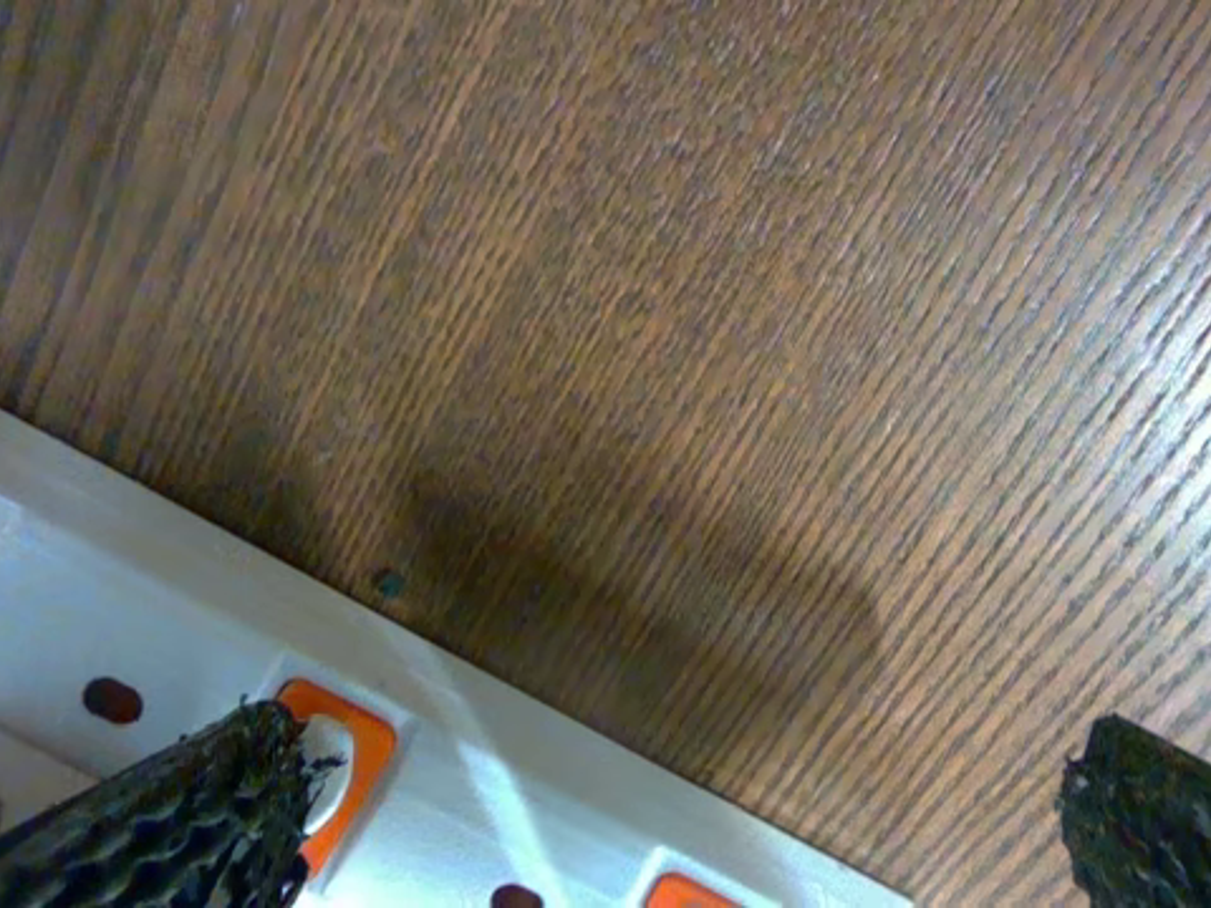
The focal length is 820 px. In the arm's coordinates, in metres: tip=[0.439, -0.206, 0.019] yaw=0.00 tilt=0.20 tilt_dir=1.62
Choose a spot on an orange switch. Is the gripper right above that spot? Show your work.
Orange switch: pixel (346, 742)
Going straight down, the gripper lands at: (695, 644)
Error right in the image ≈ -0.043 m
Error up in the image ≈ -0.003 m
Image right, in the arm's axes = (cos(yaw), sin(yaw)) = (cos(0.00), sin(0.00)) = (1.000, 0.000)
Image up, in the arm's axes = (-sin(yaw), cos(yaw)) = (0.000, 1.000)
Move = error right * image right + error up * image up = -0.043 * (1.000, 0.000) + (-0.003) * (0.000, 1.000) = (-0.043, -0.003) m
New position = tip + move = (0.439, -0.206) + (-0.043, -0.003) = (0.396, -0.209) m
Distance to move = sqrt((-0.043)^2 + (-0.003)^2) = 0.043 m
Lined up (within 0.02 m)? 0.043 >= 0.02, so no
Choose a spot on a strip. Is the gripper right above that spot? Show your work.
Strip: pixel (46, 619)
Going straight down, the gripper lands at: (695, 644)
Error right in the image ≈ -0.077 m
Error up in the image ≈ 0.013 m
Image right, in the arm's axes = (cos(yaw), sin(yaw)) = (cos(0.00), sin(0.00)) = (1.000, 0.000)
Image up, in the arm's axes = (-sin(yaw), cos(yaw)) = (0.000, 1.000)
Move = error right * image right + error up * image up = -0.077 * (1.000, 0.000) + 0.013 * (0.000, 1.000) = (-0.077, 0.013) m
New position = tip + move = (0.439, -0.206) + (-0.077, 0.013) = (0.362, -0.193) m
Distance to move = sqrt((-0.077)^2 + 0.013^2) = 0.078 m
Lined up (within 0.02 m)? 0.078 >= 0.02, so no
